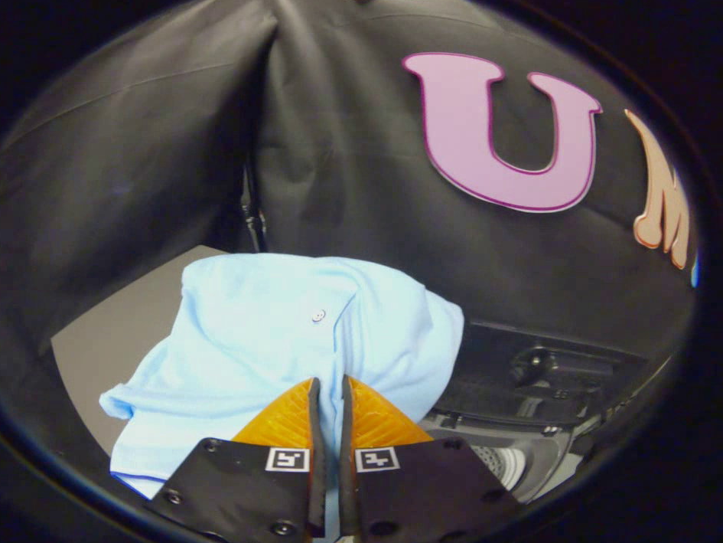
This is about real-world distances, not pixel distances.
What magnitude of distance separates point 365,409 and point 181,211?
367mm

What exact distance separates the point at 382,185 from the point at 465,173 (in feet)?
0.48

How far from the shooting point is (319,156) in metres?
0.40

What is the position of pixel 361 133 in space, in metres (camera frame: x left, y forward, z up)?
(-0.006, 0.364, 0.266)

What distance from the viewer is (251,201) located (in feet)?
1.43

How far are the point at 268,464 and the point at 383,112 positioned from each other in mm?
463

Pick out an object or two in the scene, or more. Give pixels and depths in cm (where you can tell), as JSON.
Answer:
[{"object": "washing machine", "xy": [553, 425]}, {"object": "thin dark strap", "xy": [252, 215], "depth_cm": 45.3}, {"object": "perforated drum", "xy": [506, 463]}, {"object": "light blue shirt", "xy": [270, 341]}]

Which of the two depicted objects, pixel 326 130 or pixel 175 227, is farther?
pixel 326 130

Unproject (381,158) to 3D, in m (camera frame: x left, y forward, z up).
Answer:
(-0.038, 0.385, 0.220)

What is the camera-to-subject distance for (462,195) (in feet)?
1.21

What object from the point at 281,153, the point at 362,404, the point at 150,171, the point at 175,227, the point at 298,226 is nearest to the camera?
the point at 362,404

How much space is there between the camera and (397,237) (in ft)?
1.53

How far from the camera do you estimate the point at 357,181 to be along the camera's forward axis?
423 mm

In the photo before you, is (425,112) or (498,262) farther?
(498,262)

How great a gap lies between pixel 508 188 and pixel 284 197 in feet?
1.29

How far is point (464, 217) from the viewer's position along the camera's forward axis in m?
0.39

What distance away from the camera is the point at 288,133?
369mm

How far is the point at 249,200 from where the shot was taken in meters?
0.43
